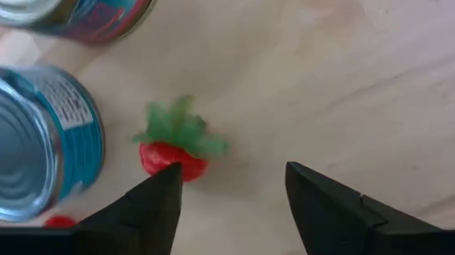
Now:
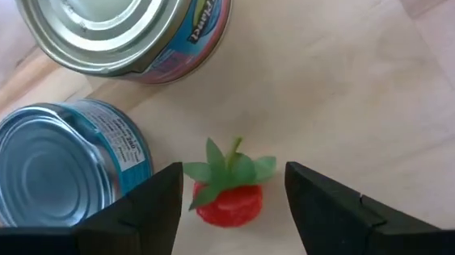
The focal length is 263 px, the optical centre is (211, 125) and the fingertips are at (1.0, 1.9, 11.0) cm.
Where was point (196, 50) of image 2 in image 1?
[126, 3]
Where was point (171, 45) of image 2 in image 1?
out of view
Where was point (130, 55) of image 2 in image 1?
[47, 4]
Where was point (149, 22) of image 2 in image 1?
out of view
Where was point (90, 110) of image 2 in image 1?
[34, 73]
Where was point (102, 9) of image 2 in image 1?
out of view
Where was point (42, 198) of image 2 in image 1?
out of view
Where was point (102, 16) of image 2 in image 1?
out of view
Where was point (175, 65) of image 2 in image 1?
[106, 20]
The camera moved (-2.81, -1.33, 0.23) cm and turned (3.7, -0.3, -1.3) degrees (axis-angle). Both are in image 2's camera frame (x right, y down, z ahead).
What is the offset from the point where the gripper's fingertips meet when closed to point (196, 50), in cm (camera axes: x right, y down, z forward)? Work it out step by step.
Same point in image 1: (126, 3)
Lens distortion: small
Without the rotation = (126, 3) rotated by (-3.7, 0.3, 1.3) degrees = (132, 21)
Disparity in x = 132 - 196 = -64 px
Pixels from centre = 132 - 211 = -79 px
Depth = (focal length * move right - pixels from centre * move ahead) / disparity = (263 * (-2.81) - (-79) * 0.23) / (-64) = (-739.03 - (-18.17)) / (-64) = -720.86 / (-64) = 11.3 cm
Right of the camera = (x - centre x) * depth / focal length = (196 - 211) * 11.3 / 263 = -0.6 cm
Down from the camera = (y - centre y) * depth / focal length = (50 - 125) * 11.3 / 263 = -3.2 cm
Offset = (right, down, depth) - fingertips = (-0.6, -3.2, 11.3) - (1.0, 1.9, 11.0) = (-1.6, -5.1, 0.3) cm
Would the fingertips close on that exact spot? no
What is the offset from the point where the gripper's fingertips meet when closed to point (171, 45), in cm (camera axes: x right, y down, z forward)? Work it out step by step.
Same point in image 1: out of view, so can't triangulate
Estimated depth ≈ 9.7 cm
Right of the camera = (x - centre x) * depth / focal length = (171 - 211) * 9.7 / 263 = -1.5 cm
Down from the camera = (y - centre y) * depth / focal length = (45 - 125) * 9.7 / 263 = -3.0 cm
Offset = (right, down, depth) - fingertips = (-1.5, -3.0, 9.7) - (1.0, 1.9, 11.0) = (-2.5, -4.9, -1.3) cm
Would the fingertips close on that exact spot? no
